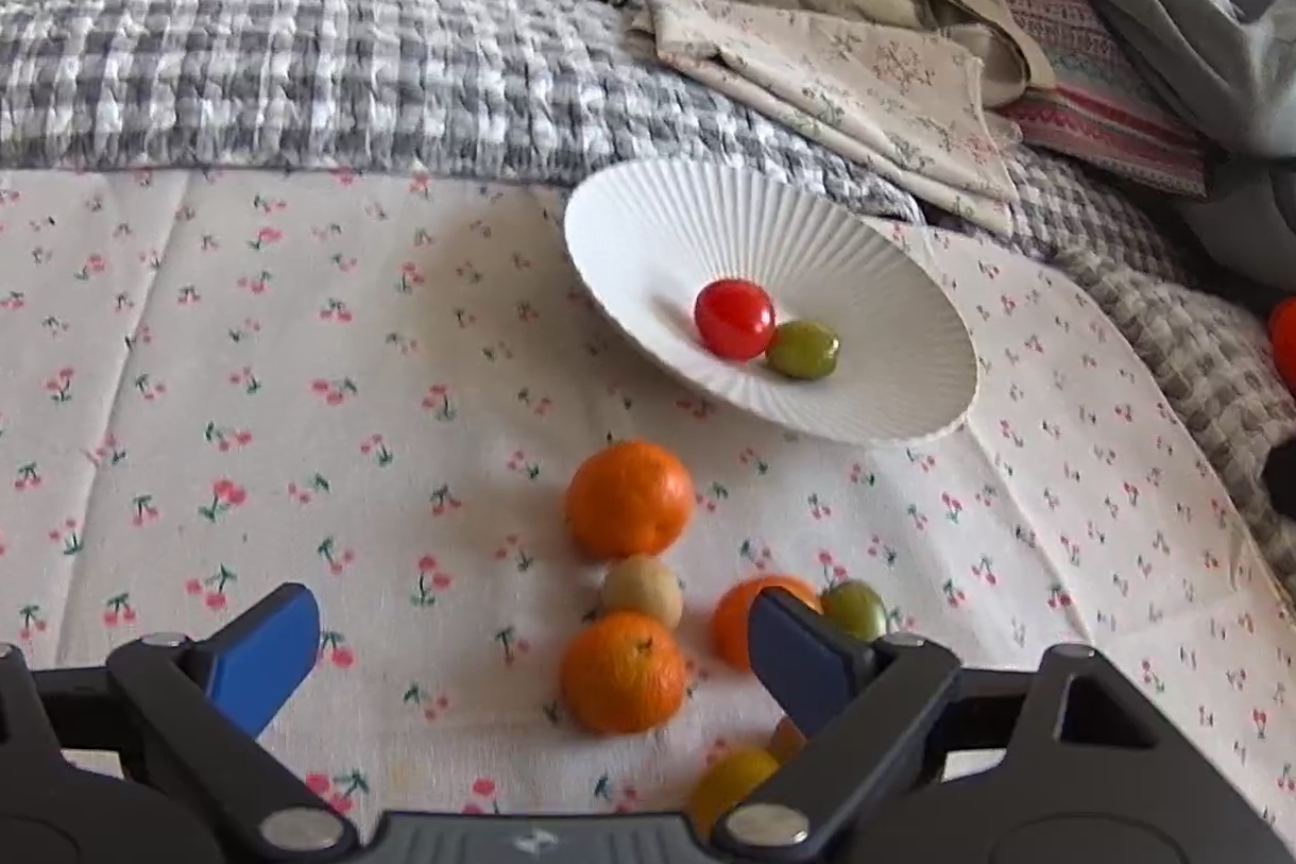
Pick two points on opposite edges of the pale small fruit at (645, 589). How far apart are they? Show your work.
Physical span: about 2.7 cm
Opposite edges: (603, 578), (682, 599)
Span in pixels = sqrt((682 - 603)^2 + (599 - 578)^2) = 82 px
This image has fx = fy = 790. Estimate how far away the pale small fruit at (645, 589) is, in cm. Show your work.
Distance = focal length * physical span / span in pixels = 790 * 2.7 / 82 = 26.0 cm
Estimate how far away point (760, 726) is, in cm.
23.7
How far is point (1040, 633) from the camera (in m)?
0.282
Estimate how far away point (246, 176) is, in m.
0.397
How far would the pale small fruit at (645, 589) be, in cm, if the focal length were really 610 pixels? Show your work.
Distance = focal length * physical span / span in pixels = 610 * 2.7 / 82 = 20.1 cm
